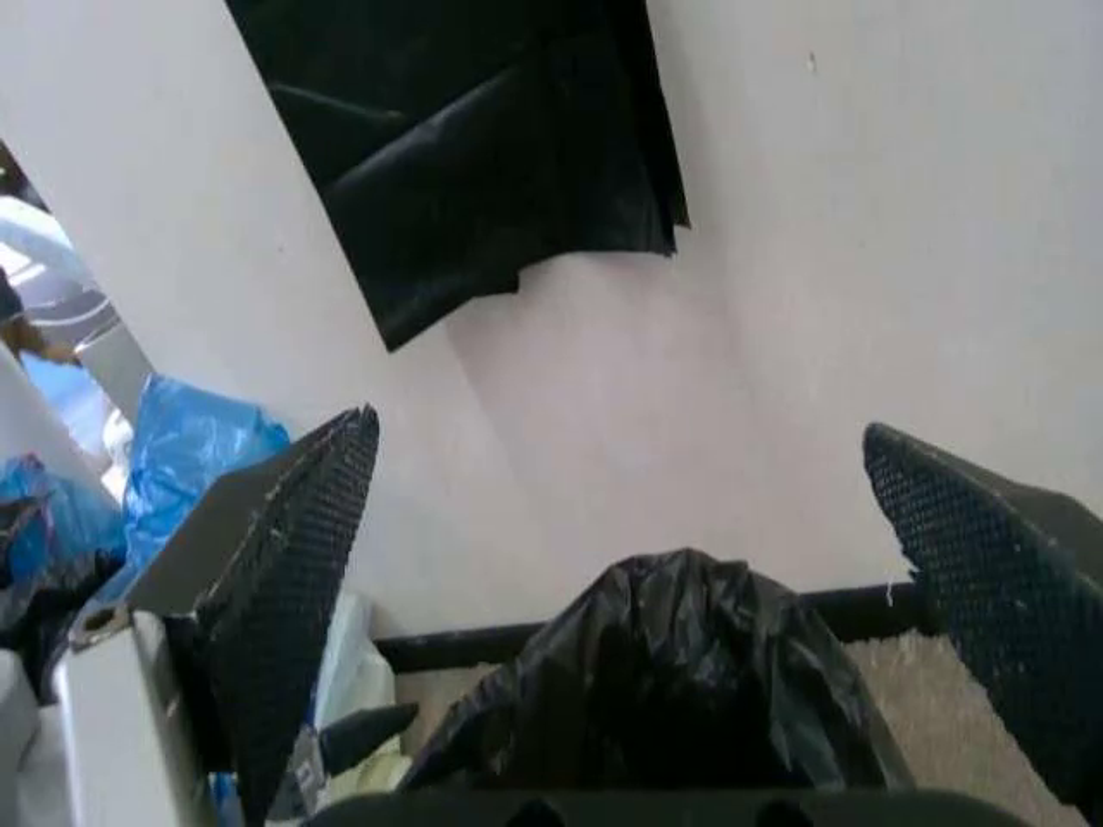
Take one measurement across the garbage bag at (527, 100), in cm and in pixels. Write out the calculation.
Physical size ~ 26.9 cm
Opposite edges: (310, 175), (654, 57)
Apparent size = sqrt((654 - 310)**2 + (175 - 57)**2) = 364 px
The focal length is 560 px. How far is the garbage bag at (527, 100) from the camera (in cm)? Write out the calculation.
Distance from the camera = focal length * physical size / apparent size = 560 * 26.9 / 364 = 41.4 cm
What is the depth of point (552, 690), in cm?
36.1
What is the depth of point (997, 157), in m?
0.374
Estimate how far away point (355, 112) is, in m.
0.423
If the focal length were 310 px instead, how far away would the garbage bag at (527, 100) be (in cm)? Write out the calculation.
Distance from the camera = focal length * physical size / apparent size = 310 * 26.9 / 364 = 22.9 cm
